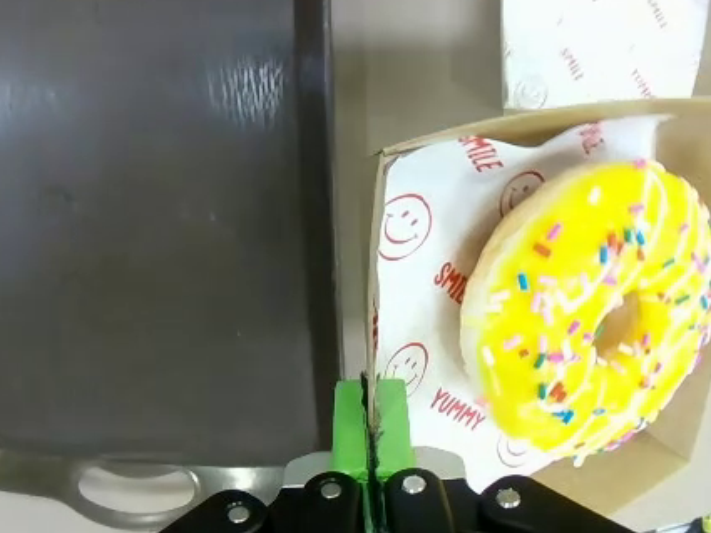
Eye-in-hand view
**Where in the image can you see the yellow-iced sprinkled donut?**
column 539, row 301

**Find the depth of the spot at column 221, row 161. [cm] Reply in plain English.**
The spot at column 221, row 161 sits about 30 cm away.

